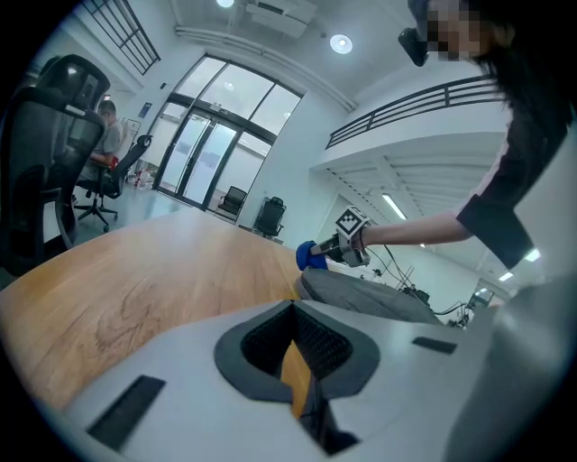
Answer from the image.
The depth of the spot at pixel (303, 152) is 347.8 centimeters.
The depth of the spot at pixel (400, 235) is 27.9 centimeters.
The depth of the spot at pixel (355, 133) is 253.2 centimeters.
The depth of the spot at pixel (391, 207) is 357.7 centimeters.
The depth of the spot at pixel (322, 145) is 354.5 centimeters.
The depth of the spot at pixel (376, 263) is 515.1 centimeters.
